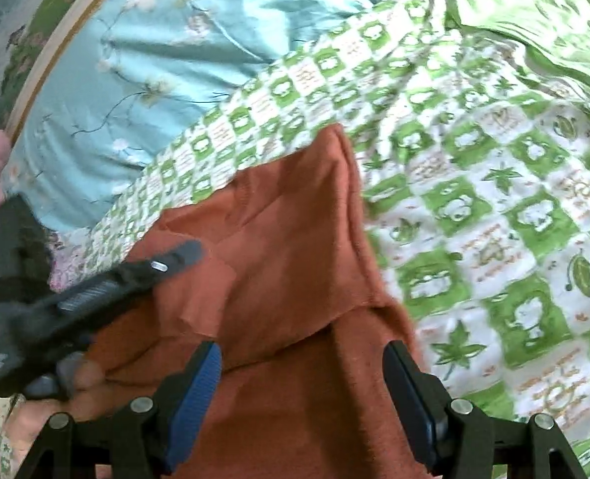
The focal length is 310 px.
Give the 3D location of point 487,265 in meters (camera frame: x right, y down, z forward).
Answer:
(0.108, 0.013, 0.147)

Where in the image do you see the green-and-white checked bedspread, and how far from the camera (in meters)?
[528,217], 0.145 meters

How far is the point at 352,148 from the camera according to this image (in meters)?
0.298

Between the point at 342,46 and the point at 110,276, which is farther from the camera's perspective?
the point at 342,46

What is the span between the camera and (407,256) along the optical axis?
0.614 feet

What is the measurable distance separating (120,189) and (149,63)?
29.2 centimetres

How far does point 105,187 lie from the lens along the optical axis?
58.4 centimetres

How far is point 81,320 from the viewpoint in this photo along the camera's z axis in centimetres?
12.4

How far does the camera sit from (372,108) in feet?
1.031

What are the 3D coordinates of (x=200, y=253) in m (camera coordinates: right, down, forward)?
(-0.071, 0.010, 0.224)

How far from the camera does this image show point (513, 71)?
0.724ft

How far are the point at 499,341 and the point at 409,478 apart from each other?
0.077 m

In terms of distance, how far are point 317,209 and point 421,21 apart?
34.6 centimetres

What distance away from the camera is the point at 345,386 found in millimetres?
147

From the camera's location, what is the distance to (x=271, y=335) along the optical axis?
0.666ft

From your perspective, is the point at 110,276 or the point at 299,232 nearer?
the point at 110,276

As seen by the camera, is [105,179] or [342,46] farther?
[105,179]

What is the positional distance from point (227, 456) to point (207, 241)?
25.9 cm
